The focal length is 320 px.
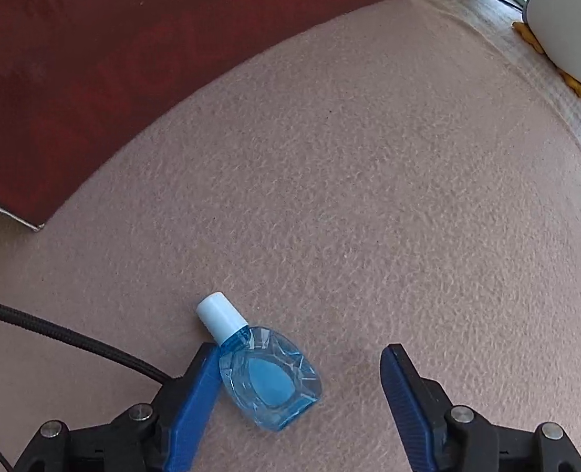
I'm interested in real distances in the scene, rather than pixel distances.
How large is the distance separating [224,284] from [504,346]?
0.461ft

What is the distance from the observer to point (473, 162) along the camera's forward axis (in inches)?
6.29

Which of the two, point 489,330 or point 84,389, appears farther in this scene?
point 489,330

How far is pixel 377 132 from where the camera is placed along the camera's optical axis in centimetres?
15.7

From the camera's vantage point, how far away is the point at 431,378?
125 millimetres

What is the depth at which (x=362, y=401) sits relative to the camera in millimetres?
120

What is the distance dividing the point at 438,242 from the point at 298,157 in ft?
0.255

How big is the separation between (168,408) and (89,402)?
2.80 inches

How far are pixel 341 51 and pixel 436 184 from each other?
0.323ft

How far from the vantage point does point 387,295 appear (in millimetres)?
134

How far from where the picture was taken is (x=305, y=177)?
14.6 centimetres

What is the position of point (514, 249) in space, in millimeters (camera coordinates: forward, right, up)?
(147, 123, -5)

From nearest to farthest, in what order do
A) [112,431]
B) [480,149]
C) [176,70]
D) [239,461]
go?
[112,431], [239,461], [176,70], [480,149]

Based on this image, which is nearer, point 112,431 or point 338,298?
point 112,431

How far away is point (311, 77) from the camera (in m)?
0.164

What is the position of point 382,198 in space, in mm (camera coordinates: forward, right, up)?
(146, 43, 18)

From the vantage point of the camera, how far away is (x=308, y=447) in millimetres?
113

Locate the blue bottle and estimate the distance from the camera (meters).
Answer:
(265,371), 0.105 meters

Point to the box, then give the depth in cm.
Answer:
(142, 48), 10.5 cm
